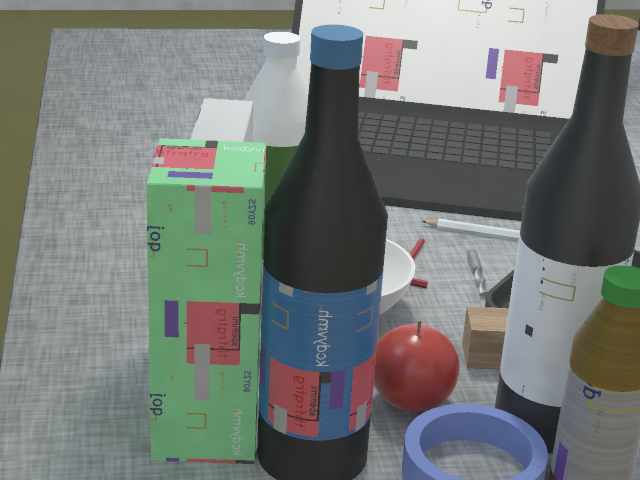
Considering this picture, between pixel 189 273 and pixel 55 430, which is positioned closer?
pixel 189 273

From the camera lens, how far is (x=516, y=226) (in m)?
1.156

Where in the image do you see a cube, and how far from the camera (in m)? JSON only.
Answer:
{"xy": [484, 337], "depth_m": 0.919}

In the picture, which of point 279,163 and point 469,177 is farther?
point 469,177

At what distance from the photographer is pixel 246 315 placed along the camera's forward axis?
2.489ft

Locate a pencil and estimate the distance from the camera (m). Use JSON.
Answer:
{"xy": [474, 229], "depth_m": 1.132}

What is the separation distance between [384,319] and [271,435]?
8.96 inches

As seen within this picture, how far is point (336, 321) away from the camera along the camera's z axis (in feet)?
2.412

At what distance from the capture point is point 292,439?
779mm

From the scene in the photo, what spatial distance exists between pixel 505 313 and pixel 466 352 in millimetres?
43

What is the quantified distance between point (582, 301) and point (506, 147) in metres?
0.532

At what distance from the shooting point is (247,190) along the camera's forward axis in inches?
28.28

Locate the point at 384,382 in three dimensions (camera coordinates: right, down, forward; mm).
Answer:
(46, 101, 854)

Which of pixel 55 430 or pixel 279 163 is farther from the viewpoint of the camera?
pixel 279 163

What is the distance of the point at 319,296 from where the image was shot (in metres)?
0.726

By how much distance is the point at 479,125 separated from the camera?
4.425ft

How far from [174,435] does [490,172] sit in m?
0.552

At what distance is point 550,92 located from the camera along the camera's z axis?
1365mm

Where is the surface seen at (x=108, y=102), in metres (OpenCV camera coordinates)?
(-0.245, -0.159, 1.388)
